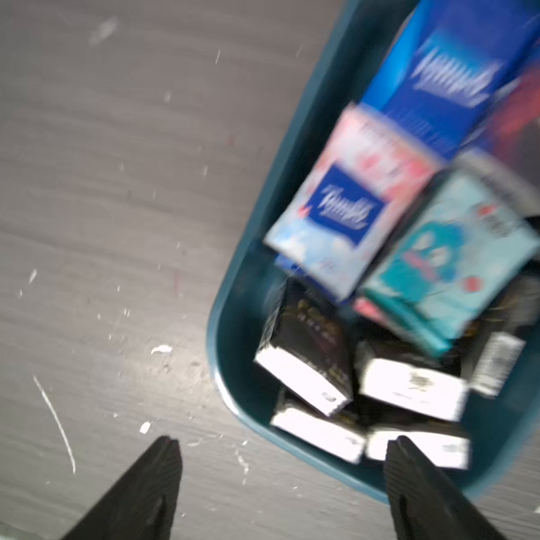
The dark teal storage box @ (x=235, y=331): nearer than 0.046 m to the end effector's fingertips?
no
